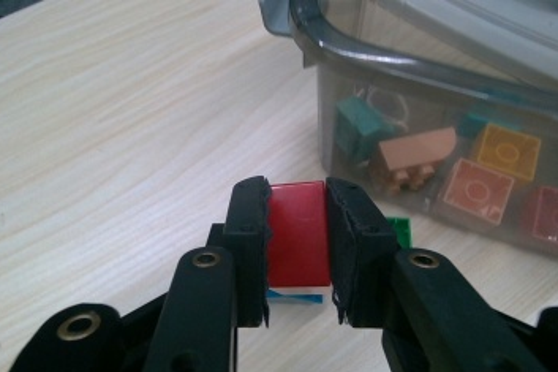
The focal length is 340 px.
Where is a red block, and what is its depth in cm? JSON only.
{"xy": [296, 231], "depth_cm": 10.1}
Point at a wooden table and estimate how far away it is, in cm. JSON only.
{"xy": [90, 135], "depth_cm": 26.9}
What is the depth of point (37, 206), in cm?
24.6
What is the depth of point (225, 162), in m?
0.252
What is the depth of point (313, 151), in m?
0.251
